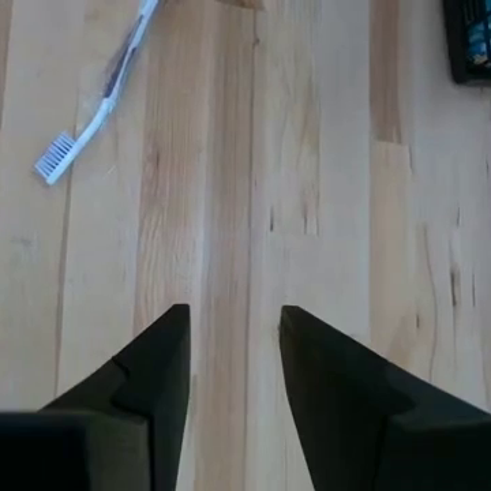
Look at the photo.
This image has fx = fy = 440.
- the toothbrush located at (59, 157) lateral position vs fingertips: Left: 9.2 centimetres.
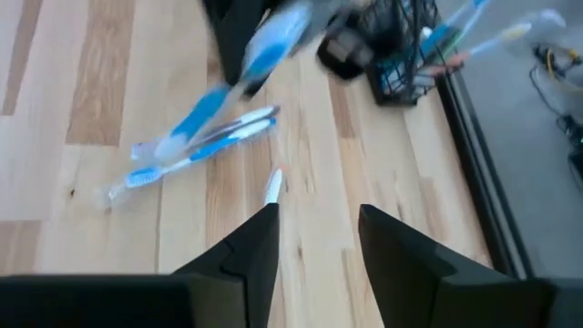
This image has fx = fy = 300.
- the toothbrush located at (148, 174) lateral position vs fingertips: Left: 15.1 centimetres.
